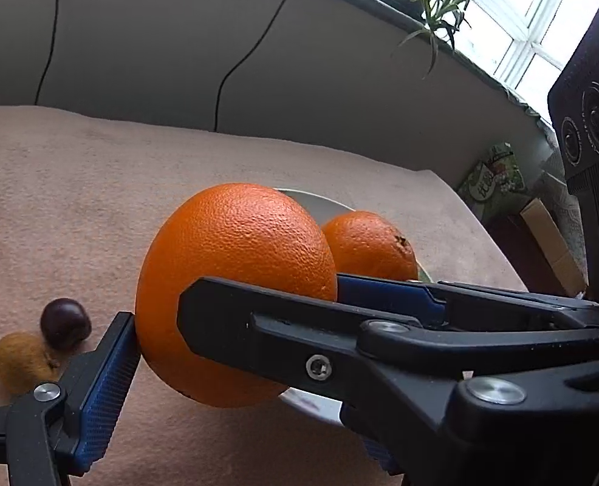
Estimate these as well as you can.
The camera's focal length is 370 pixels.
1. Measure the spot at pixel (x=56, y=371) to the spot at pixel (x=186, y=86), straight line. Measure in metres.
0.397 m
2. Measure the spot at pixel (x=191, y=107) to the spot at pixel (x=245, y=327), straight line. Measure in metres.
0.445 m
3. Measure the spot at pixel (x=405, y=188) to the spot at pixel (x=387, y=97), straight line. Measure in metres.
0.221 m
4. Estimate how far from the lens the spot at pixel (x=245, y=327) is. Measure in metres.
0.078 m
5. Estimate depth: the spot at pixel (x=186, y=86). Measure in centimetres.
43.0 cm
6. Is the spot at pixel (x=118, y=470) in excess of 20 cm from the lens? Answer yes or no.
no
